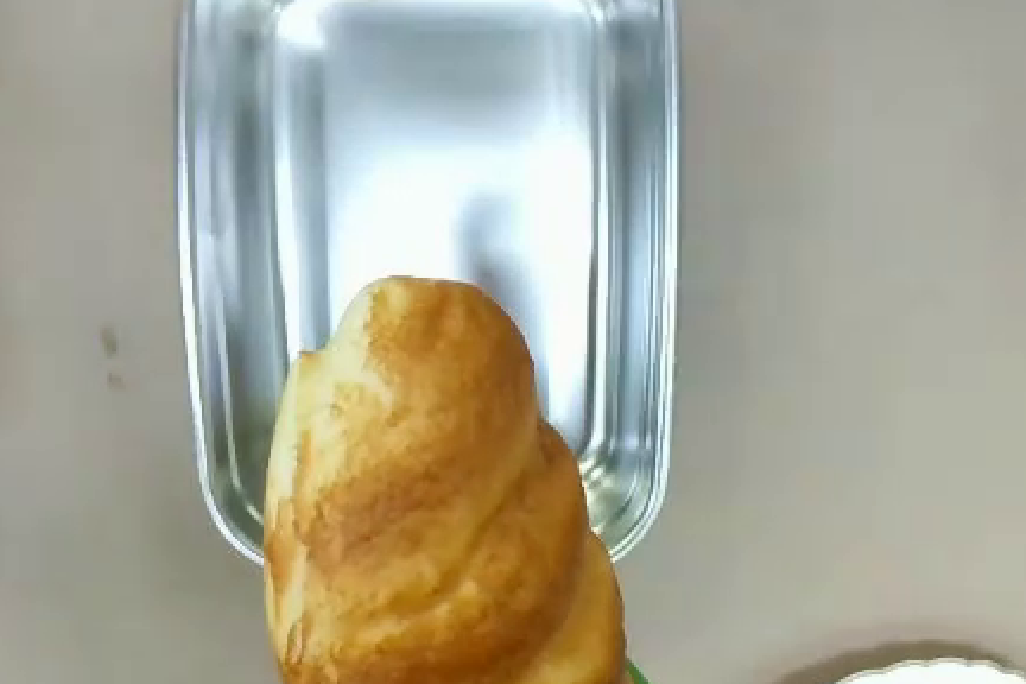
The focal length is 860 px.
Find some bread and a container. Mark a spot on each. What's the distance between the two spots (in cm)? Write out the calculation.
Bread: pixel (445, 606), depth ≈ 9.6 cm
Container: pixel (431, 79), depth ≈ 25.3 cm
Offset across the image ≈ 13.2 cm
Depth offset = 25.3 − 9.6 = 15.7 cm
Straight-line distance = √(offset across the image² + depth offset²) = √(13.2² + 15.7²) = 20.5 cm
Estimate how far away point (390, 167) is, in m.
0.262
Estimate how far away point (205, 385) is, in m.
0.230
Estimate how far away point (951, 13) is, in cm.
23.8
